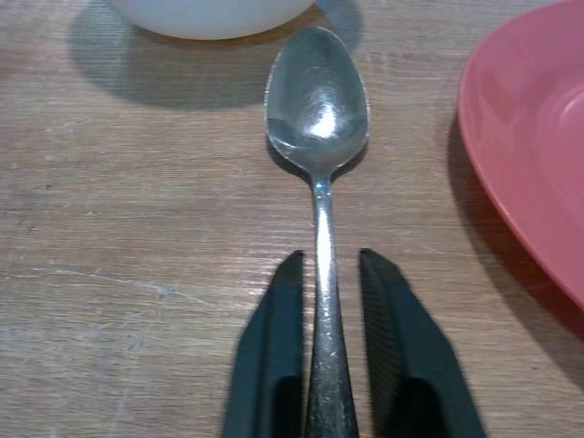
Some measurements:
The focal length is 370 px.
Q1. I want to know how far the point at column 328, row 116 is from the camera. [millimeters]
A1. 125 mm

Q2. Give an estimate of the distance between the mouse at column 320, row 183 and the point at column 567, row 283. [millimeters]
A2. not in frame

Q3. Give a pixel on the spoon, and its distance along the optical axis in millimeters.
A3. column 318, row 99, 125 mm

